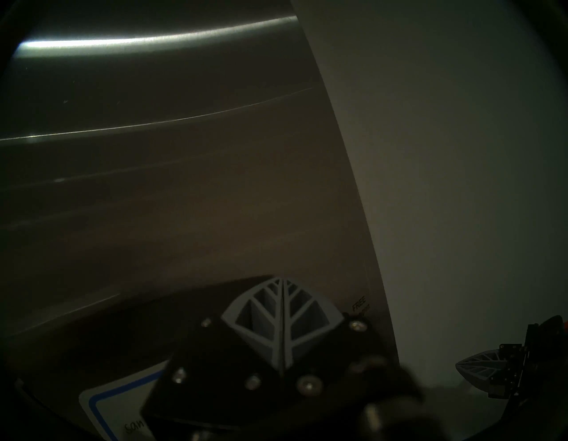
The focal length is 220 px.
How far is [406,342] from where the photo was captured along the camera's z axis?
0.385 m

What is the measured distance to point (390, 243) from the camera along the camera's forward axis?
1.293 ft

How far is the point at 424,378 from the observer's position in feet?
1.329

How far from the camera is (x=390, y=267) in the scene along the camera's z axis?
0.391 meters

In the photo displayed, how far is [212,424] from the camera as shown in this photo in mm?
43

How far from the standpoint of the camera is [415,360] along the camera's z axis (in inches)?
15.50
